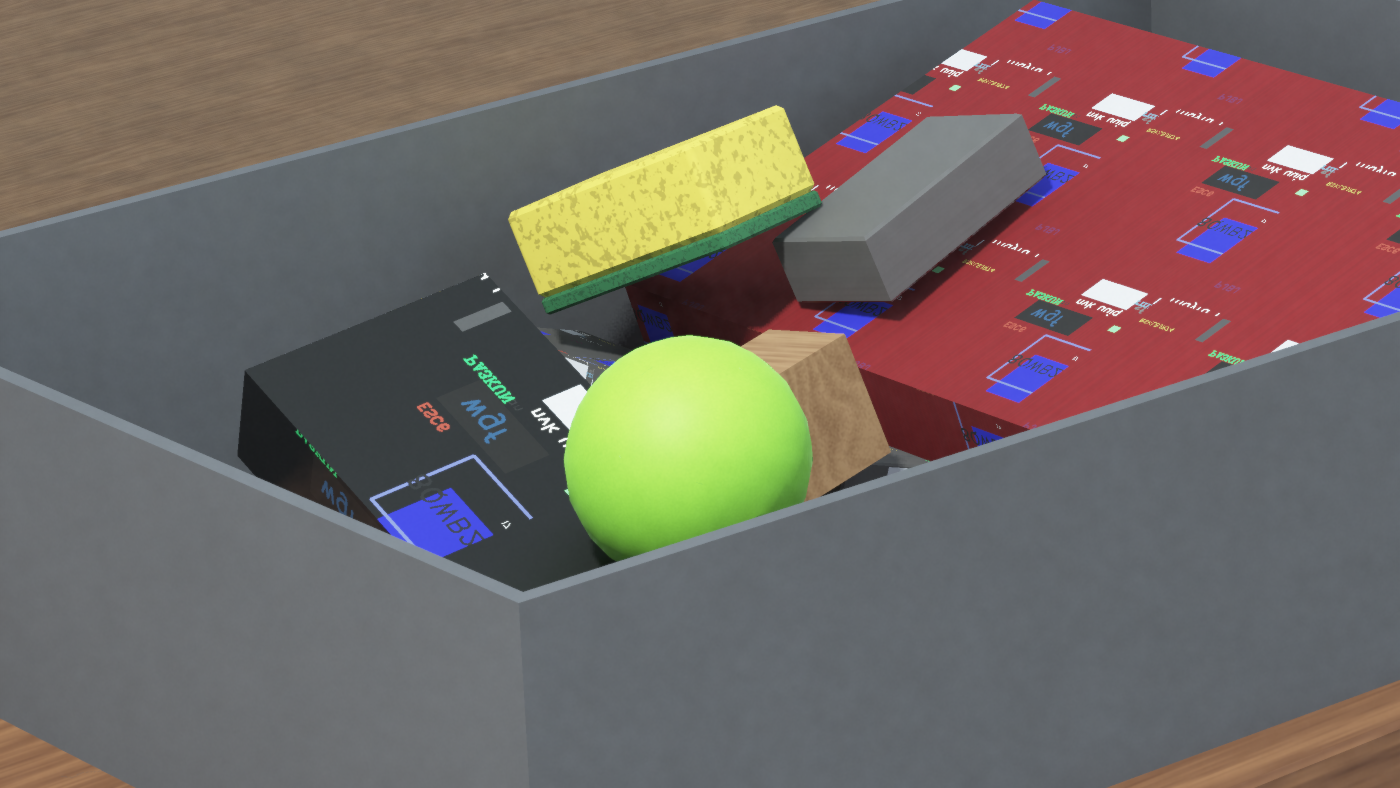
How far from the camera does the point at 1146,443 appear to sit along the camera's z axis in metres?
1.85

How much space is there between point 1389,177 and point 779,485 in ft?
1.06

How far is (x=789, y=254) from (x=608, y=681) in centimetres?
39.2

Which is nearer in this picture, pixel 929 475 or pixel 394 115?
pixel 929 475

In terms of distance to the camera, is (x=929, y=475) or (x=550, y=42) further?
(x=550, y=42)

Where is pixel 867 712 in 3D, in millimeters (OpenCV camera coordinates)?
(49, 94, 1810)

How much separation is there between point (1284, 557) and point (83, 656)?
1.228ft

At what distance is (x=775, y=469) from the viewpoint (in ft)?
6.08

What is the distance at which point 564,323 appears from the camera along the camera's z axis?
221.7 cm

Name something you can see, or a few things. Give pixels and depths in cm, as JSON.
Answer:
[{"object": "block", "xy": [909, 208], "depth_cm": 209.2}]

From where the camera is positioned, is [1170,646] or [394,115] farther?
[394,115]

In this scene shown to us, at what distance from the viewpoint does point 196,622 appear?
186.0 centimetres

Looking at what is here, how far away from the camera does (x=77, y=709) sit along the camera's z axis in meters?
1.93

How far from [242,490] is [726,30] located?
3.71 metres

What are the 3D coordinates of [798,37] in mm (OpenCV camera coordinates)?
(36, -130, 2254)

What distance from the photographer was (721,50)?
2.23 metres

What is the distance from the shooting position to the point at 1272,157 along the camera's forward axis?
2118 mm

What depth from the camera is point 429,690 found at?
1.76m
